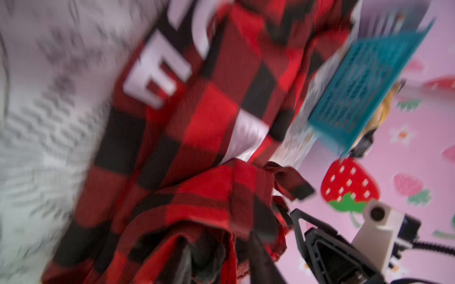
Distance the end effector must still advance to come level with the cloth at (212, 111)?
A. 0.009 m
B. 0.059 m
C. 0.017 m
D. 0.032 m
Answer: B
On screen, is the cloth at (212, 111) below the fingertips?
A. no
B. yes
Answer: A
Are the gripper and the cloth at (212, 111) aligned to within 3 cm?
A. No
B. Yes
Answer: A
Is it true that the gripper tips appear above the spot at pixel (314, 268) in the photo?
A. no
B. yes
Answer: B
